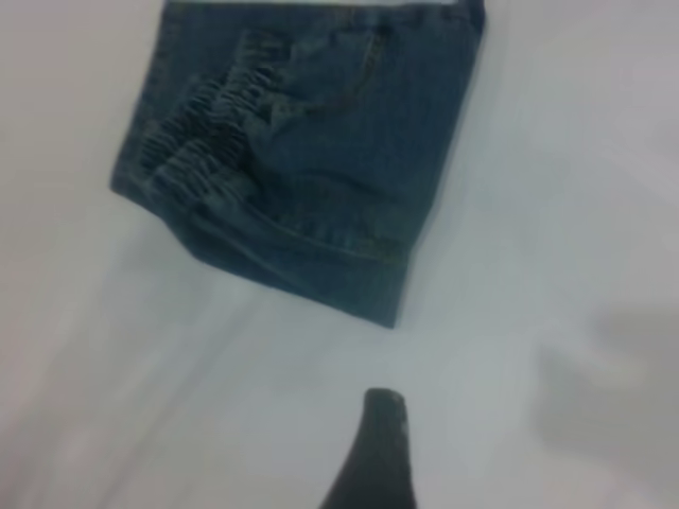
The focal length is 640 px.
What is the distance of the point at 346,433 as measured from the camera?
1.647 ft

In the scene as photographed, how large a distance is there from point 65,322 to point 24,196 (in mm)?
130

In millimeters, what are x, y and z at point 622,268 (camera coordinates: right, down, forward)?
(205, 6, 463)

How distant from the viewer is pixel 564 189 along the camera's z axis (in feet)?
1.571

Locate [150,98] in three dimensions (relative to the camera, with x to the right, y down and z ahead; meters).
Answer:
(-0.162, -0.143, 0.573)

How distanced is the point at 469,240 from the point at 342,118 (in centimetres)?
13.5

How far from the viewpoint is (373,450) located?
0.328 feet

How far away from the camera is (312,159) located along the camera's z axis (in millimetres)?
490

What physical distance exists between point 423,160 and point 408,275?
9.0cm

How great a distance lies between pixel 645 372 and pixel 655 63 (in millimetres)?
223

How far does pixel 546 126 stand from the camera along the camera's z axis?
48.7cm

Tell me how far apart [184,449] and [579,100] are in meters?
0.416

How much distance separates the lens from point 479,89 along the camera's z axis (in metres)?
0.505

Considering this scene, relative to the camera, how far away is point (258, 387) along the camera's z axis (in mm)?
526

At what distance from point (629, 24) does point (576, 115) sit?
0.251 feet

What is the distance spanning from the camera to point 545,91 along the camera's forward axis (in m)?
0.490

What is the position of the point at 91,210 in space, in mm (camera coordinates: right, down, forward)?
(-221, -45, 593)

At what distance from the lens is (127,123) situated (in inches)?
23.23
